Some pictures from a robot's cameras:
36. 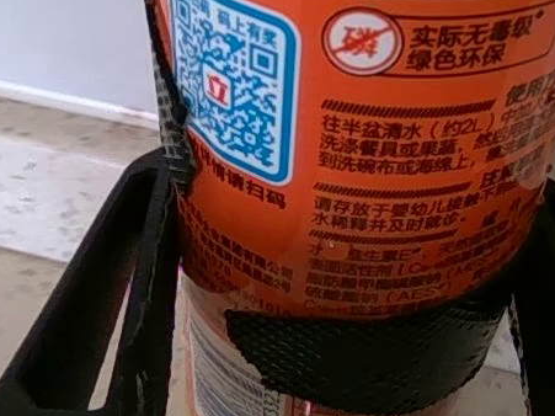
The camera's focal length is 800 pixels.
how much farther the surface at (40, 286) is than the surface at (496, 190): 4.1 inches
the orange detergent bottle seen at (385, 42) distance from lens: 3.1 inches
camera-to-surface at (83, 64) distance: 7.0 inches
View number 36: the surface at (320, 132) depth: 3.4 inches
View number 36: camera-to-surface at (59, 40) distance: 6.9 inches
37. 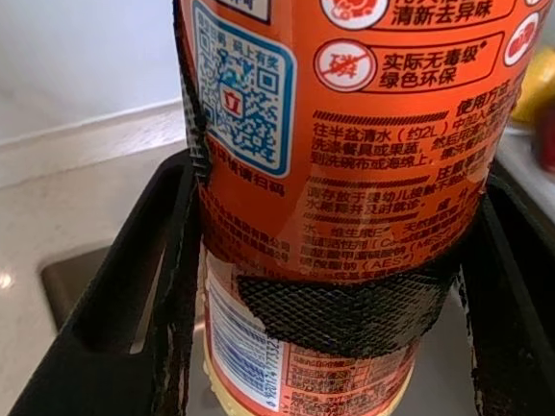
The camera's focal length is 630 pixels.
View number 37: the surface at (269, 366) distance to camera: 5.0 inches
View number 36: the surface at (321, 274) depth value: 4.1 inches
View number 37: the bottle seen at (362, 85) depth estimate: 3.2 inches
